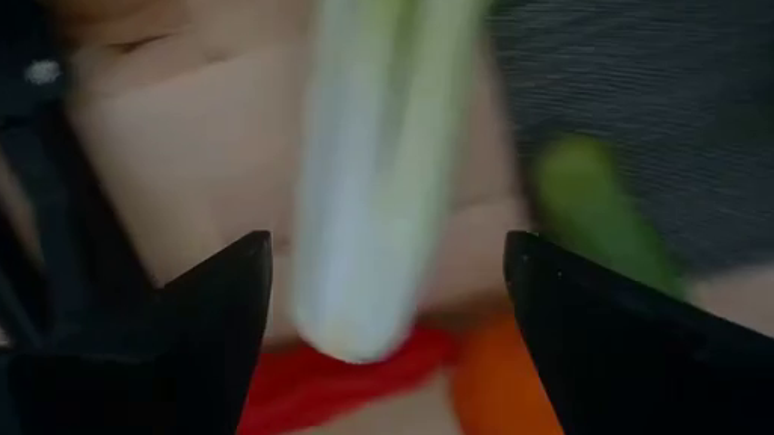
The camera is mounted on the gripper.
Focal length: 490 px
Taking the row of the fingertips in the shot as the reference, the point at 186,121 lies above it.
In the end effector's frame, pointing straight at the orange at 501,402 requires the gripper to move down.
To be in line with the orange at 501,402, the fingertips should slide 5.1cm right.
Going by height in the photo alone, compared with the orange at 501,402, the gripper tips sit higher.
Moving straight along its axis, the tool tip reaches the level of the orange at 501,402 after 5.4cm.
